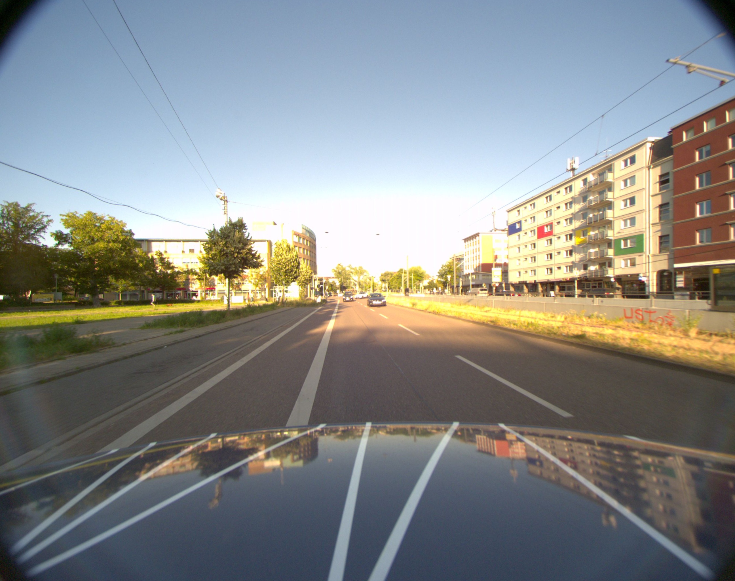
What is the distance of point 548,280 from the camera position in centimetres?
5087

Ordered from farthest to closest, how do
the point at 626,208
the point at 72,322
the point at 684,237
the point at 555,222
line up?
the point at 555,222, the point at 626,208, the point at 684,237, the point at 72,322

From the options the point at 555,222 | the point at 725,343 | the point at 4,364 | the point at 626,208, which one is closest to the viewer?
the point at 4,364

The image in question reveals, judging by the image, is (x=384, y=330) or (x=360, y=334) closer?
(x=360, y=334)

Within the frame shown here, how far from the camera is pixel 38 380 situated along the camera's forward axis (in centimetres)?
487

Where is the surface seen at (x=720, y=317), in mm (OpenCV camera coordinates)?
(9697, 671, 7129)

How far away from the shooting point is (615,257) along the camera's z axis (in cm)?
3786

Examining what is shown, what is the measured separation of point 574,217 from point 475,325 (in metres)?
47.9

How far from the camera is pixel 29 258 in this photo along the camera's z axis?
1336 inches

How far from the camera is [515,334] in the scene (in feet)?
27.3

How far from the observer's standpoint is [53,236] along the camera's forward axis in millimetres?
38280

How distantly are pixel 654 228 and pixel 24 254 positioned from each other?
3229 inches

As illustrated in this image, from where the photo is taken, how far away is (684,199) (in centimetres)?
3009

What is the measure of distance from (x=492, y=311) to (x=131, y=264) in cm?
5501

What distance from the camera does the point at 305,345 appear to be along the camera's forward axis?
853 cm

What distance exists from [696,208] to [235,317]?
48381 mm

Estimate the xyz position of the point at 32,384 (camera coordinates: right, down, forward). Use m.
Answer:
(-6.11, 1.65, 4.69)

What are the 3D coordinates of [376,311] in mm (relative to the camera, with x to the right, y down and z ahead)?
(677, 1472, 21392)

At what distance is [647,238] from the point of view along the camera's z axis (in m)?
33.9

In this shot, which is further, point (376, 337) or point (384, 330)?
point (384, 330)

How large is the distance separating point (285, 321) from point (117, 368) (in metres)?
10.00

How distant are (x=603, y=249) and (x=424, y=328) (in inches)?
1808

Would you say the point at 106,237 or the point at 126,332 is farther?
the point at 106,237
